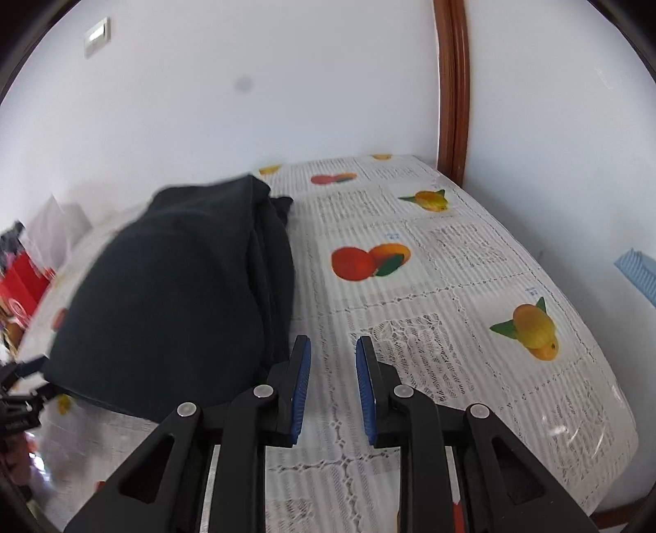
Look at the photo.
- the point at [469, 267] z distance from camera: 9 inches.
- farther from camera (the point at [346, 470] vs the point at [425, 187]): The point at [425, 187].
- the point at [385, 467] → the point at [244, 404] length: 4 inches.
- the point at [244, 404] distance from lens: 3 inches.
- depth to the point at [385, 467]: 5 inches.
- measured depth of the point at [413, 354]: 7 inches.
